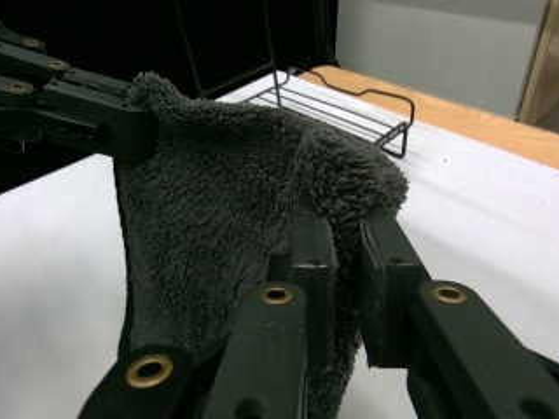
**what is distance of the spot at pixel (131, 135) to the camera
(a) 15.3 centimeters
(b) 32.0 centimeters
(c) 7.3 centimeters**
(a)

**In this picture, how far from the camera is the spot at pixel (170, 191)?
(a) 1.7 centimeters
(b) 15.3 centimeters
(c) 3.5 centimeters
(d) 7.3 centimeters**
(b)

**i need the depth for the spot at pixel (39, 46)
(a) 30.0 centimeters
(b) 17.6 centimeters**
(b)

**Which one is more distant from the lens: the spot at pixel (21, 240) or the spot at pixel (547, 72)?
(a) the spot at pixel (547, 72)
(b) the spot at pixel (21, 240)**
(a)

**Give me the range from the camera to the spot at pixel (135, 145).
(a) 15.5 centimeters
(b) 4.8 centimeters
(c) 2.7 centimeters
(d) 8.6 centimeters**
(a)

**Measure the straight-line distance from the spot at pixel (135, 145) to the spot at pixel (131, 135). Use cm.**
0.4 centimeters

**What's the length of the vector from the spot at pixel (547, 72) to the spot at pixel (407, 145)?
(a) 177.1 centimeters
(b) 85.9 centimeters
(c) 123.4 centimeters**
(c)

